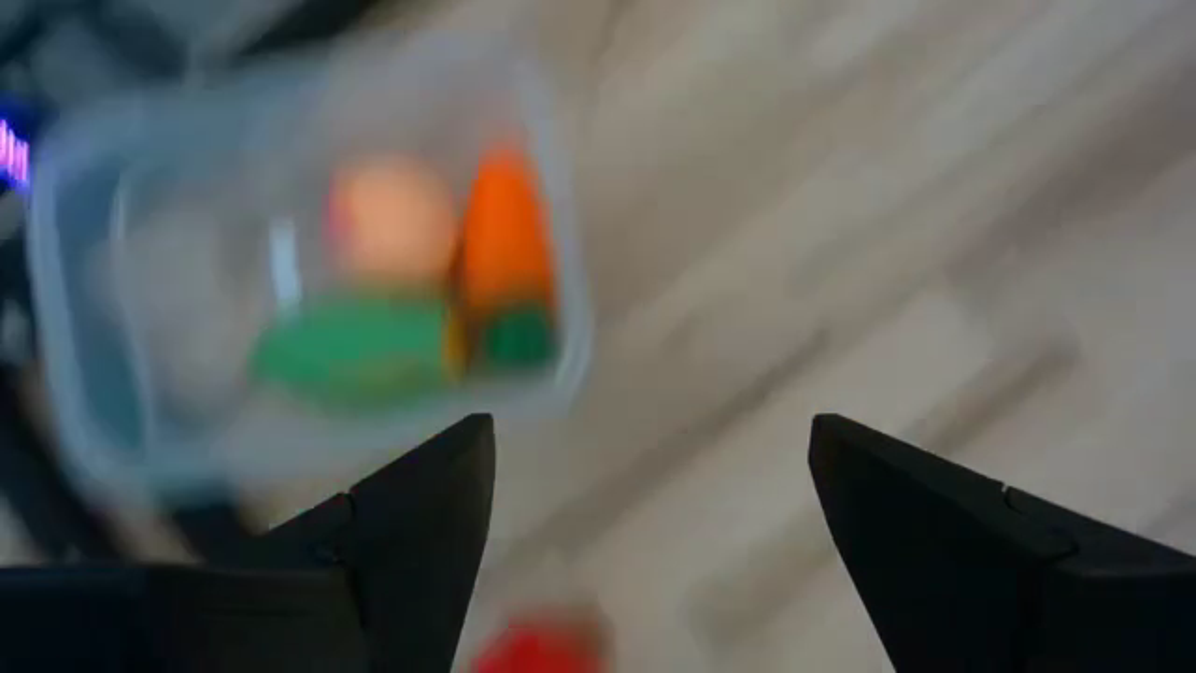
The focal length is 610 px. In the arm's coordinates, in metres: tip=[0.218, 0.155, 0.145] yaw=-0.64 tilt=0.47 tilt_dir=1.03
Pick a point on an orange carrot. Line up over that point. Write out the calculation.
Orange carrot: pixel (505, 253)
Spot straight below the gripper: (646, 427)
Error right in the picture: about -0.054 m
Error up in the picture: about 0.069 m
Picture right, in the arm's axes = (cos(yaw), sin(yaw)) = (cos(-0.64), sin(-0.64)) = (0.802, -0.597)
Picture up, in the arm's axes = (-sin(yaw), cos(yaw)) = (0.597, 0.802)
Move = error right * picture right + error up * picture up = -0.054 * (0.802, -0.597) + 0.069 * (0.597, 0.802) = (-0.002, 0.088) m
Goal = tip + move = (0.218, 0.155) + (-0.002, 0.088) = (0.216, 0.243) m
Length of the move = sqrt((-0.002)^2 + 0.088^2) = 0.088 m
Lined up before the move (within 0.02 m)? 0.088 >= 0.02, so no
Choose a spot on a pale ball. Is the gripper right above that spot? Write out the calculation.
Pale ball: pixel (389, 214)
Spot straight below the gripper: (646, 427)
Error right in the picture: about -0.097 m
Error up in the picture: about 0.083 m
Picture right, in the arm's axes = (cos(yaw), sin(yaw)) = (cos(-0.64), sin(-0.64)) = (0.802, -0.597)
Picture up, in the arm's axes = (-sin(yaw), cos(yaw)) = (0.597, 0.802)
Move = error right * picture right + error up * picture up = -0.097 * (0.802, -0.597) + 0.083 * (0.597, 0.802) = (-0.028, 0.124) m
Goal = tip + move = (0.218, 0.155) + (-0.028, 0.124) = (0.190, 0.279) m
Length of the move = sqrt((-0.028)^2 + 0.124^2) = 0.127 m
Lined up (within 0.02 m)? 0.127 >= 0.02, so no
